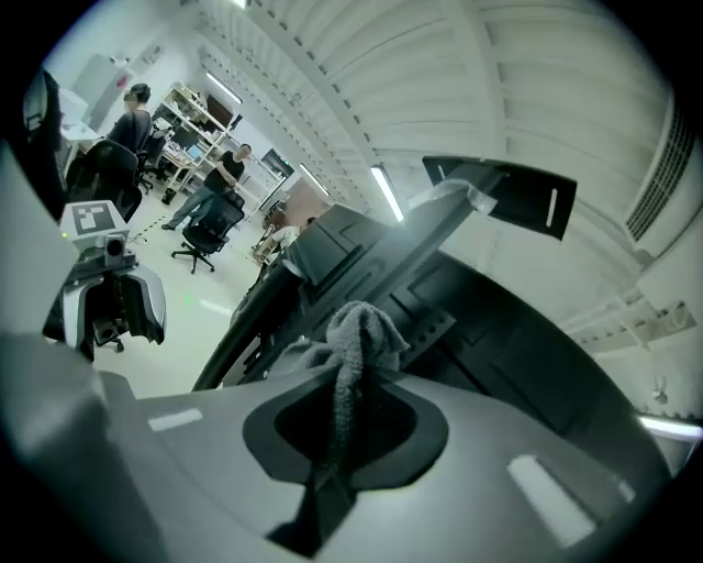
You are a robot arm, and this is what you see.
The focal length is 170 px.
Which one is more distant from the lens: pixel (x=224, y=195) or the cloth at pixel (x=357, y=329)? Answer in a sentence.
Pixel (x=224, y=195) is deeper.

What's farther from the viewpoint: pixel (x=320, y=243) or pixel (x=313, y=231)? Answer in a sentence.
Pixel (x=313, y=231) is more distant.

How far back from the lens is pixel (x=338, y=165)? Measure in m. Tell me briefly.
Estimated at 3.266m.

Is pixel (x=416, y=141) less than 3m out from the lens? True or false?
True.

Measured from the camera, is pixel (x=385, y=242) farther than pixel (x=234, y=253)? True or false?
False.

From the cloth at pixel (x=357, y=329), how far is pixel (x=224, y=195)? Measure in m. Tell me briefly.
Looks like 2.961m.

